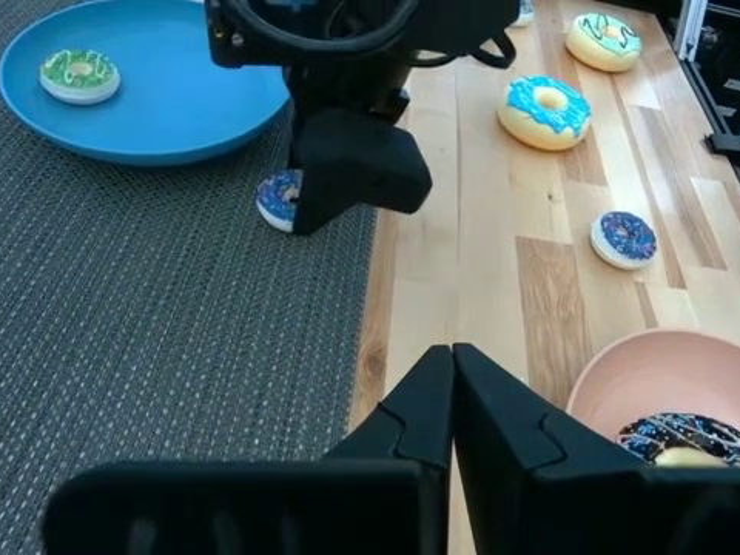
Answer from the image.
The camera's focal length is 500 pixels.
If a vertical crop line were drawn between the small blue-iced sprinkled donut at pixel (544, 110) and the small blue donut at pixel (276, 198), which side, left or right, should you keep to retain the small blue donut at pixel (276, 198)?
Answer:
left
To crop the small blue donut at pixel (276, 198) out of the photo while keeping the small blue-iced sprinkled donut at pixel (544, 110), which edge should you trim from: top or bottom?
Answer:
bottom
If the gripper were lined up over the small blue-iced sprinkled donut at pixel (544, 110) but meant to reach the small blue donut at pixel (276, 198), which way should it shift in the image, left or right?
Answer:
left
If this photo were turned upside down, which would then appear higher in it: the small blue-iced sprinkled donut at pixel (544, 110) or the small blue donut at pixel (276, 198)?
Answer:
the small blue donut
